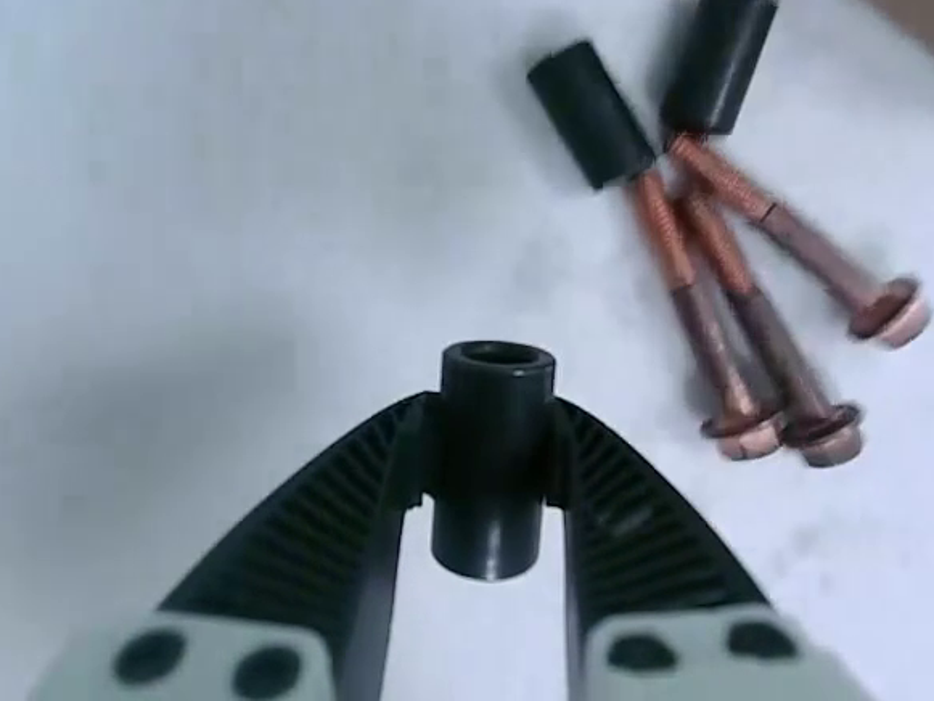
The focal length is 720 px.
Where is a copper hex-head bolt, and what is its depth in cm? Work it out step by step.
Location: (891, 311)
Opposite edges: (699, 186), (919, 331)
Span in the image = √((919 − 699)² + (331 − 186)²) = 263 px
Physical span ≈ 6.1 cm
Distance from the camera = focal length × physical span ÷ span in the image = 720 × 6.1 ÷ 263 = 16.7 cm
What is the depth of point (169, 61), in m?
0.18
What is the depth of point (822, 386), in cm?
17.4
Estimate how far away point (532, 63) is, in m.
0.18
